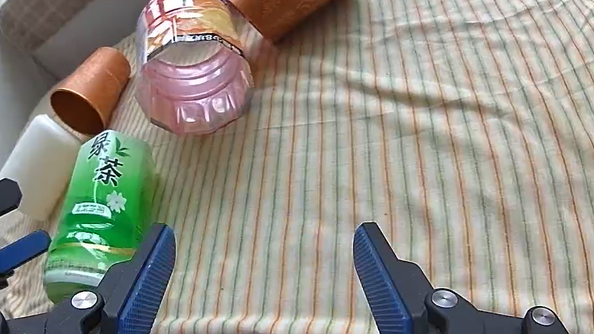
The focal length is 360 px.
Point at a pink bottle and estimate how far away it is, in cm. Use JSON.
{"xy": [195, 75], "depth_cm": 24.0}
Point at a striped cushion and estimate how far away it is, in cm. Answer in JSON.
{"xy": [499, 99], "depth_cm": 15.3}
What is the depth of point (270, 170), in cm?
21.1
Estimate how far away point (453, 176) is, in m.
0.15
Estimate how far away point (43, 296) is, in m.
0.25
